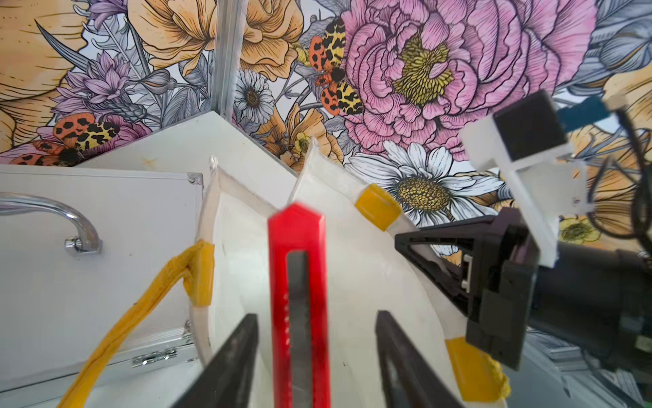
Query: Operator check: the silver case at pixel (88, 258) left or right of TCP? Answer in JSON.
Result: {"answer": "left"}
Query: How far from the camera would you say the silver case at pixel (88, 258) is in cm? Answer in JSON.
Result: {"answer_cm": 18.4}
